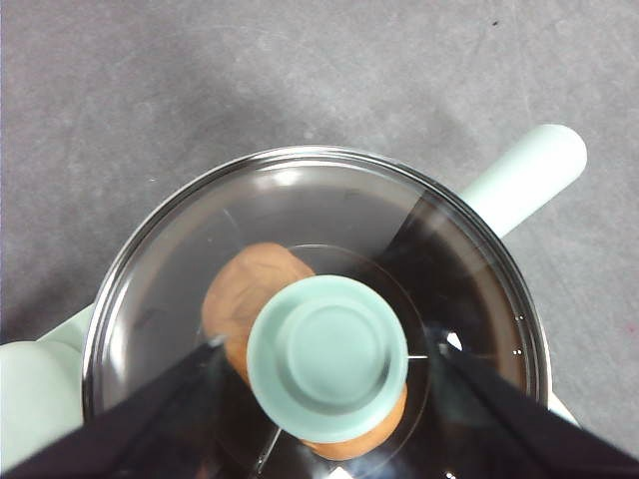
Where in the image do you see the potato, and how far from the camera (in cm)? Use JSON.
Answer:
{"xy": [250, 300], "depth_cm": 16.7}

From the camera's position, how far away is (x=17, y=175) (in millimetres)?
317

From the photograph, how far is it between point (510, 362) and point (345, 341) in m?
0.085

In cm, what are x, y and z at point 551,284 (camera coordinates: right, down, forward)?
(15.8, 3.2, 32.1)

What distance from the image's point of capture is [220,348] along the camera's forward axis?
117mm

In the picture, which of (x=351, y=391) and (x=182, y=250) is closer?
(x=351, y=391)

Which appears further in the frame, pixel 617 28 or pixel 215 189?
pixel 617 28

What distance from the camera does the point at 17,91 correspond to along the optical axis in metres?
0.333

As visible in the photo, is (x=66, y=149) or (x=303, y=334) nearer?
(x=303, y=334)

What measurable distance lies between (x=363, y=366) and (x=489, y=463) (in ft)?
0.128

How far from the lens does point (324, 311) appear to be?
0.392 feet

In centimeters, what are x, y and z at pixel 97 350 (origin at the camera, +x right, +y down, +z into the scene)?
(-7.9, 3.8, 15.7)

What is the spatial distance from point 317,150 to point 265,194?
0.027 metres

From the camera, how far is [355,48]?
36.2cm

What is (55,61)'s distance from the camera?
13.44 inches

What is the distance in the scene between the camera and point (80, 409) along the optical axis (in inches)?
6.03

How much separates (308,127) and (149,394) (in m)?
0.277

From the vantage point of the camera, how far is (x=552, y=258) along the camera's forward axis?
0.326 m

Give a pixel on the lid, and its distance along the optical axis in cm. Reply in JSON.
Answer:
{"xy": [315, 318], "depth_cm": 11.9}
